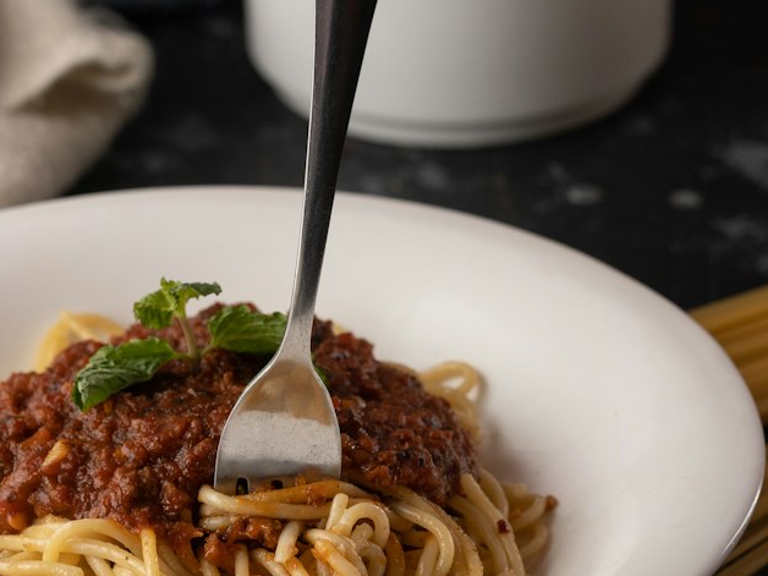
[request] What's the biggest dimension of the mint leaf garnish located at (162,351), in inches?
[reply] Approximately 2.0 in.
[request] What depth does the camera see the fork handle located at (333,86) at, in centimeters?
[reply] 61.4 cm from the camera.
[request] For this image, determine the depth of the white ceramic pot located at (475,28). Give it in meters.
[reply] The depth is 0.888 m.
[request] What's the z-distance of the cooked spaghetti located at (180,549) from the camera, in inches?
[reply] Close to 25.9 in.
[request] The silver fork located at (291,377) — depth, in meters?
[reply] Somewhere near 0.657 m.
